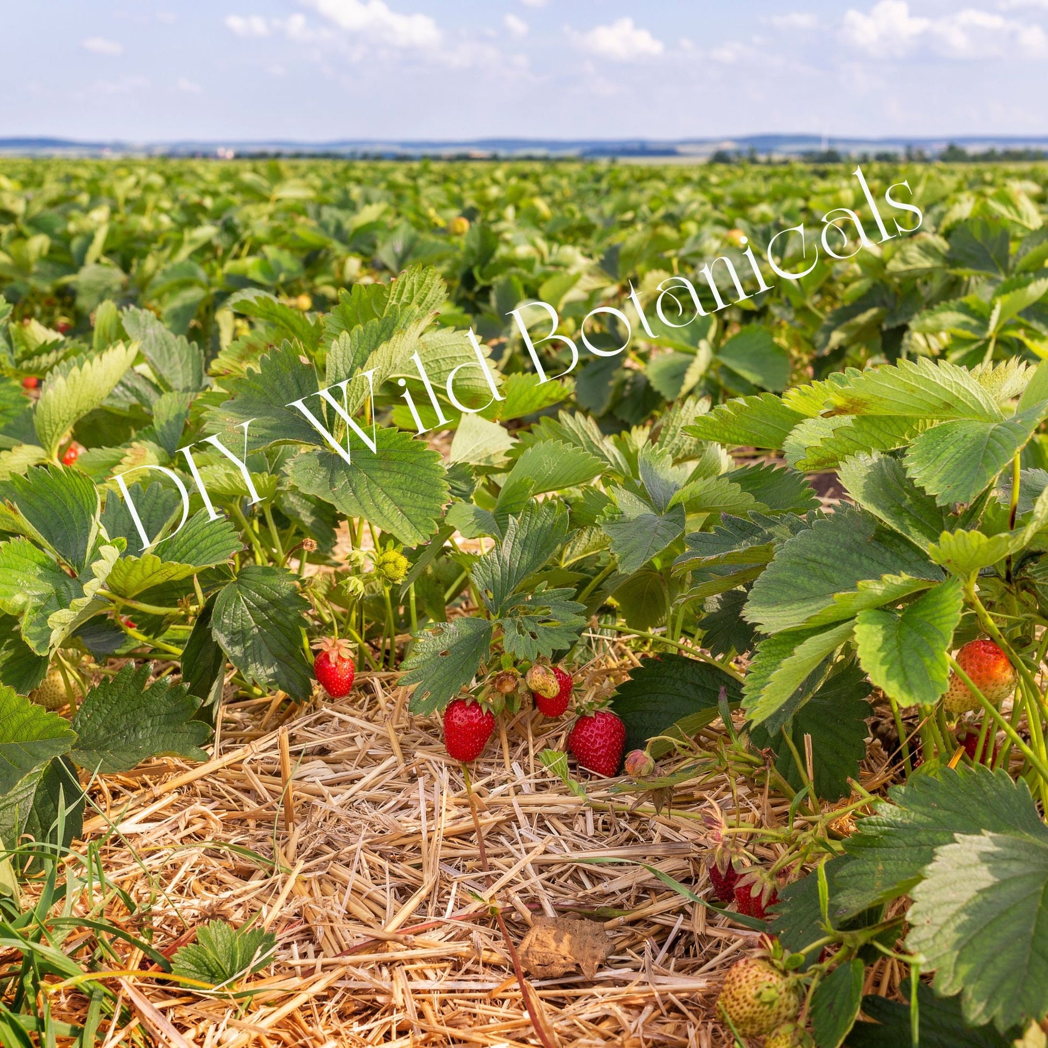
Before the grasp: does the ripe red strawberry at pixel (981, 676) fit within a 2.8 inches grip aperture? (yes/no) yes
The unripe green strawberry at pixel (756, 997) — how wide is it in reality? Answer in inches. 1.1
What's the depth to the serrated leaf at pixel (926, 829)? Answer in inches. 23.2
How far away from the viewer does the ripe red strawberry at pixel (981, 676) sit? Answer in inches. 25.9
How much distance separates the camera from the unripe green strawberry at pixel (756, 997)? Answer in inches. 22.9
